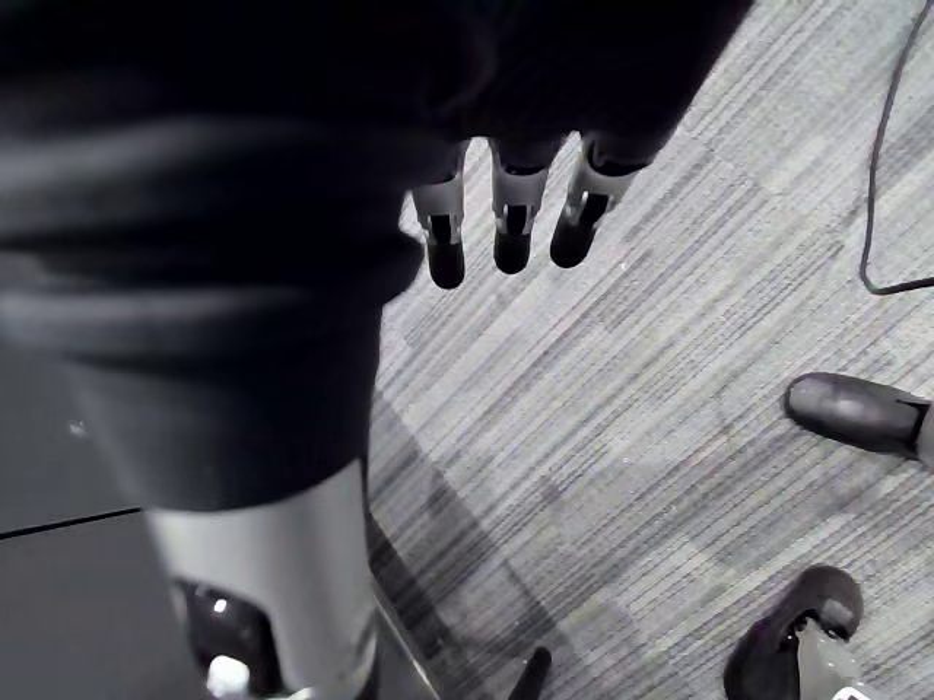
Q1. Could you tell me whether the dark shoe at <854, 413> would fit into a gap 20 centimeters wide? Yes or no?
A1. yes

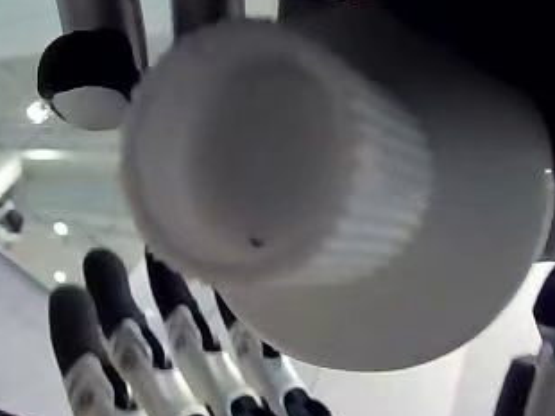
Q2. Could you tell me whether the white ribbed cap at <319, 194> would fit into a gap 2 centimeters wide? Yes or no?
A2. no

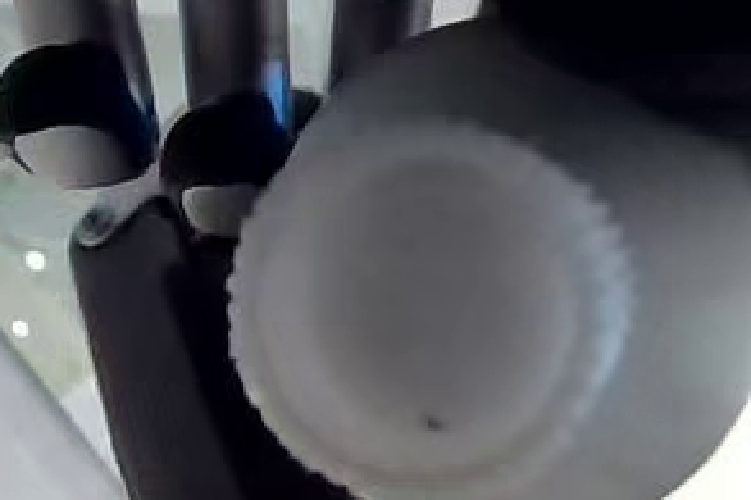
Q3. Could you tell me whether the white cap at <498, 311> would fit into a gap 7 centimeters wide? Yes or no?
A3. yes

